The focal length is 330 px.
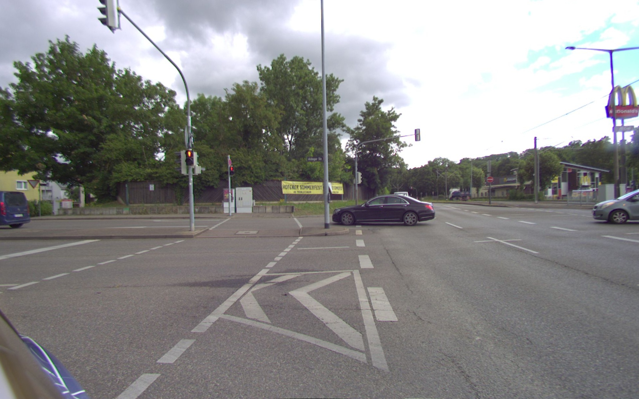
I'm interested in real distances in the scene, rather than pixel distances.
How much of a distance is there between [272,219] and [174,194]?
8.56m

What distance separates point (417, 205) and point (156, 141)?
20.5 m

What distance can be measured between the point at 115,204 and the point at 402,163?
31.1m

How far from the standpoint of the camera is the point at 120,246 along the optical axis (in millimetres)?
10625

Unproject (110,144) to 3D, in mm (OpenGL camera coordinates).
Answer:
(-15402, 3987, -25138)

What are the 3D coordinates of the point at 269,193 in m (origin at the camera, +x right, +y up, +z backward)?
(-3.61, 0.39, -26.48)

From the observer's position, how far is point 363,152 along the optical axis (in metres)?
38.6

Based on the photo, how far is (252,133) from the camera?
29394 millimetres

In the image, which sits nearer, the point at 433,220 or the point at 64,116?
the point at 433,220

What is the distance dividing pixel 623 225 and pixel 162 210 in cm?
2513

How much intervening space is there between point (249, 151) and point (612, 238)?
22.2 metres

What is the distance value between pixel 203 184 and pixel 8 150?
16211mm

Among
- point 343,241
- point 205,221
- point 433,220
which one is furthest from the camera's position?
point 205,221

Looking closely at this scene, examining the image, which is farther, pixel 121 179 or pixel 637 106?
pixel 637 106

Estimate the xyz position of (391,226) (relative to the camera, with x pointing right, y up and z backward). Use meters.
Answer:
(3.73, -1.34, -16.11)

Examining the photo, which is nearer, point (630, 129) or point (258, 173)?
point (258, 173)

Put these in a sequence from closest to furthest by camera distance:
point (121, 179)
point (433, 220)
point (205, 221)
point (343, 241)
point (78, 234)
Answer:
point (343, 241) → point (78, 234) → point (433, 220) → point (205, 221) → point (121, 179)

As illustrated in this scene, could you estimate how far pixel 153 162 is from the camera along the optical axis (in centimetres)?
2466

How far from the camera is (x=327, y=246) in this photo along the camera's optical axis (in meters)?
10.1

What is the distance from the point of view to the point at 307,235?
12710 millimetres

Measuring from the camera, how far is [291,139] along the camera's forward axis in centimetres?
4614

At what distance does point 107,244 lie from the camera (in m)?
11.1

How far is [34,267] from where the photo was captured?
7559 millimetres
